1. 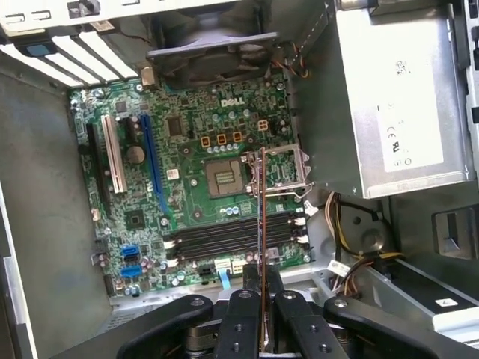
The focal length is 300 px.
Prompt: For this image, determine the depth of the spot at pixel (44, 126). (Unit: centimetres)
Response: 28.3 cm

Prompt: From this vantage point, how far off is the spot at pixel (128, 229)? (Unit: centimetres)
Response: 34.2 cm

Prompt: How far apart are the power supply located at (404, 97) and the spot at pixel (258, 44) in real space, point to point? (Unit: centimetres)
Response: 10.7 cm

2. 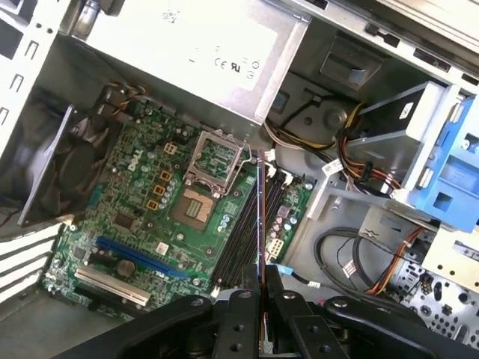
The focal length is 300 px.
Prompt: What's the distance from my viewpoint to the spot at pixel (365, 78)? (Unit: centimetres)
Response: 20.3 cm

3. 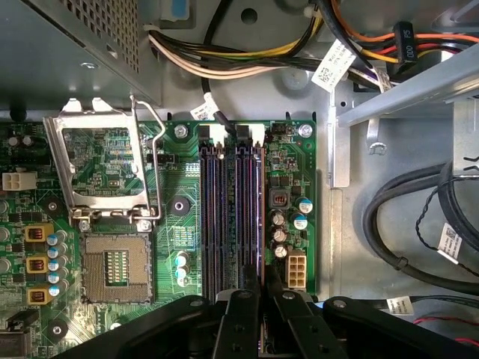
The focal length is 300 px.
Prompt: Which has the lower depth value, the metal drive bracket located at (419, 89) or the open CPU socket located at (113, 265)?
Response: the metal drive bracket

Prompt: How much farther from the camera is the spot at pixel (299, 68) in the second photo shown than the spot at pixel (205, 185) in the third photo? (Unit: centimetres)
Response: 16.0 cm

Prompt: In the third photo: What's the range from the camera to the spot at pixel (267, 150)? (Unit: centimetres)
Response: 17.3 cm

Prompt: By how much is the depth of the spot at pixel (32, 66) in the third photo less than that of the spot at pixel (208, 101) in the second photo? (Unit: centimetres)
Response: 9.5 cm

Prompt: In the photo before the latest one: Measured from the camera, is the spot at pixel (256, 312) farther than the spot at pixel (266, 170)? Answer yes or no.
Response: no

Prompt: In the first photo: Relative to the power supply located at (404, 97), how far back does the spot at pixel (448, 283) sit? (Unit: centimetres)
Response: 5.1 cm

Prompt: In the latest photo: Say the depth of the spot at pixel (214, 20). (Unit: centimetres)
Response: 17.7 cm

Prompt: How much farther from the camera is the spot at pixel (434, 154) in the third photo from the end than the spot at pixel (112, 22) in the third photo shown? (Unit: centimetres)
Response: 9.6 cm

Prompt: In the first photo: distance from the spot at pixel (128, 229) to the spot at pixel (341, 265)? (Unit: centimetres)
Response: 24.5 cm

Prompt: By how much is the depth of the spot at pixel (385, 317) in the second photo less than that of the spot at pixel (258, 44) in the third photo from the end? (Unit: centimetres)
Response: 10.8 cm

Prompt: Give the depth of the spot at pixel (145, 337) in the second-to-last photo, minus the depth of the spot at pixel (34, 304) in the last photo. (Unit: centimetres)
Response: -8.3 cm

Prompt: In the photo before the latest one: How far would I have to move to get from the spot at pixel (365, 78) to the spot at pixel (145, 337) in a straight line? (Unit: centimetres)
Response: 20.2 cm

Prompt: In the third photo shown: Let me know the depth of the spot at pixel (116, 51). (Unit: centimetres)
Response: 11.3 cm

